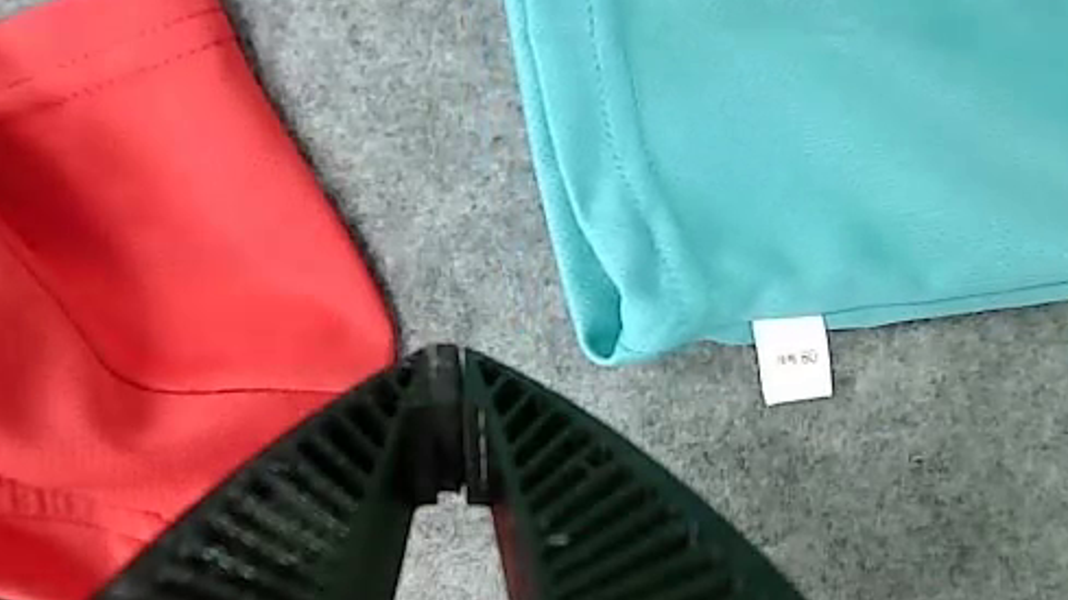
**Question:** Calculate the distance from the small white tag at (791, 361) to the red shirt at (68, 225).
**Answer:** ~6.0 inches.

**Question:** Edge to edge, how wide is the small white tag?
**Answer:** ~0.6 inches.

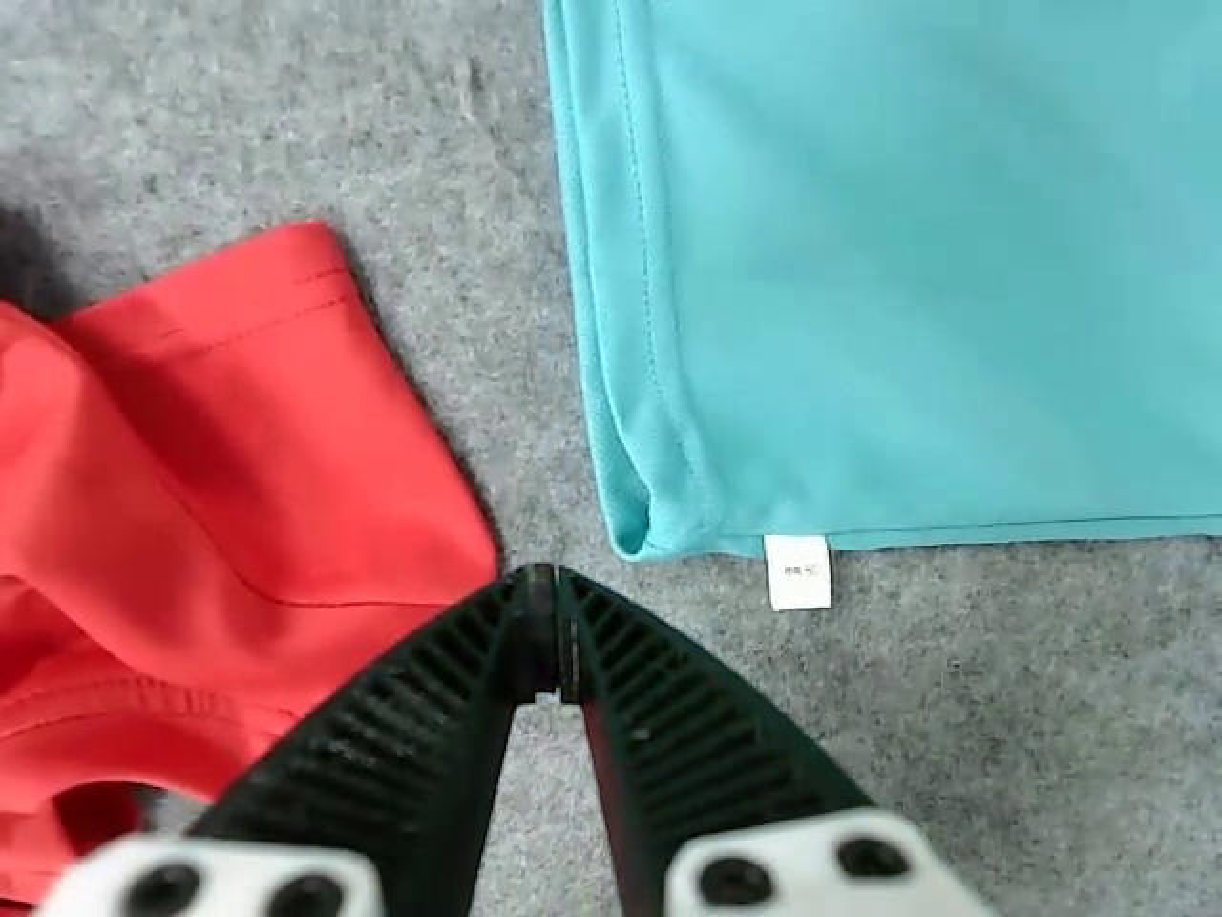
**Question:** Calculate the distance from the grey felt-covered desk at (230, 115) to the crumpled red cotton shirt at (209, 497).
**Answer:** ~3.4 inches.

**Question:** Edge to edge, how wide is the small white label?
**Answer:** ~0.6 inches.

